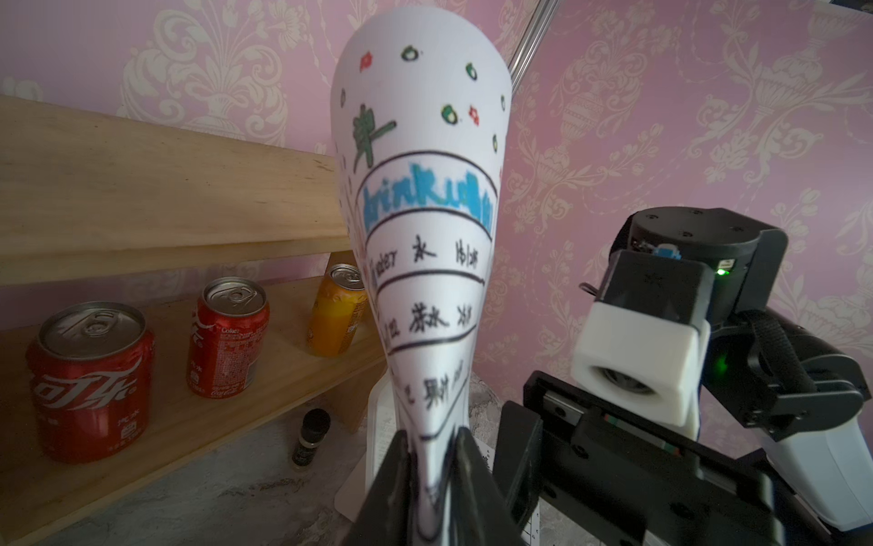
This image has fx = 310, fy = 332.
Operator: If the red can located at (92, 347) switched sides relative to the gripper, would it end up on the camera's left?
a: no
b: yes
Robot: a
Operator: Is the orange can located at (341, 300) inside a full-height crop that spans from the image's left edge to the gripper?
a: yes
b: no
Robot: a
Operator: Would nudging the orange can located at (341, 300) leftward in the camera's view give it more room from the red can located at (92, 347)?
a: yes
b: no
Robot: b
